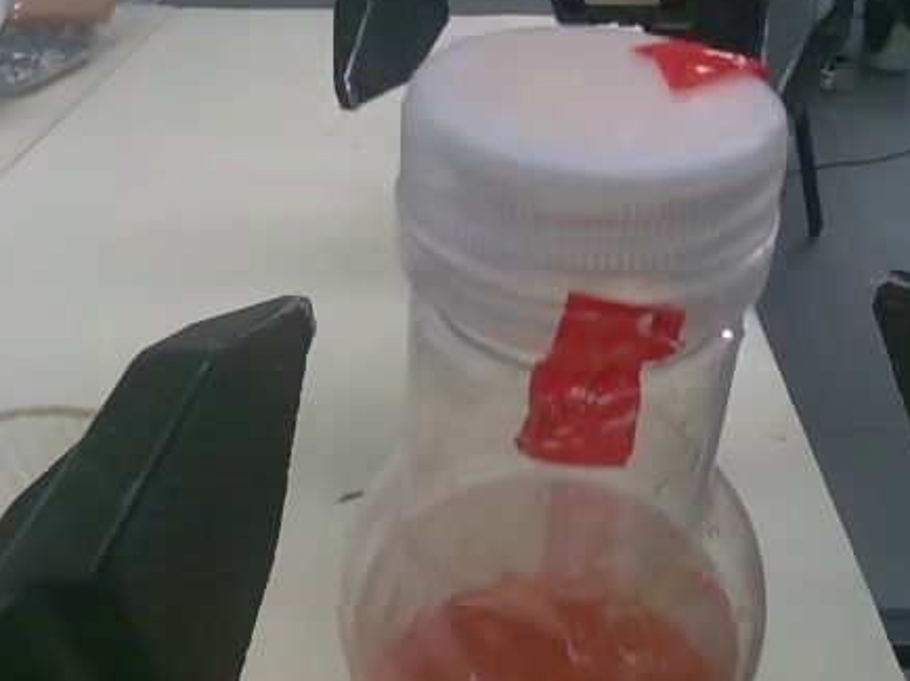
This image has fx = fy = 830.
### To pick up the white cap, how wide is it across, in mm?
37

